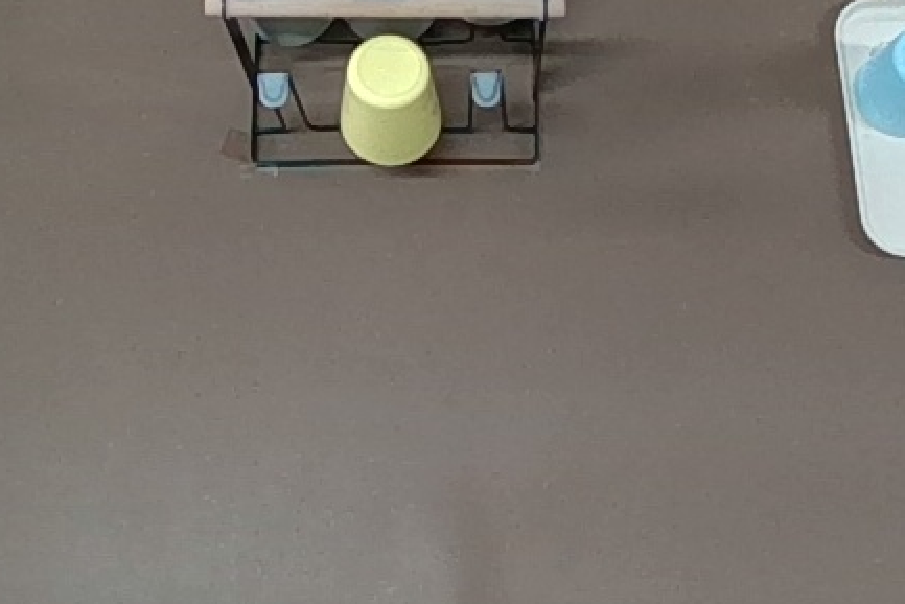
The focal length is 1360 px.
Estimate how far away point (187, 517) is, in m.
1.017
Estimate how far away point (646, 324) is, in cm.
106.5
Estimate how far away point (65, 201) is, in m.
1.098
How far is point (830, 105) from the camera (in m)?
1.120
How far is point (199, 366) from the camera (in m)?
1.054
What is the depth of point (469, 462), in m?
1.030
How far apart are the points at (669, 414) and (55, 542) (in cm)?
47.1
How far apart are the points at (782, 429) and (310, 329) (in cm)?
37.0
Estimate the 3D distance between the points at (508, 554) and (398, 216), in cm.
27.2
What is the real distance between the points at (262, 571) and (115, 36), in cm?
44.9
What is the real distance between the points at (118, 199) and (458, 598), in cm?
40.9
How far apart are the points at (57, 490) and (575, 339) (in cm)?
41.0
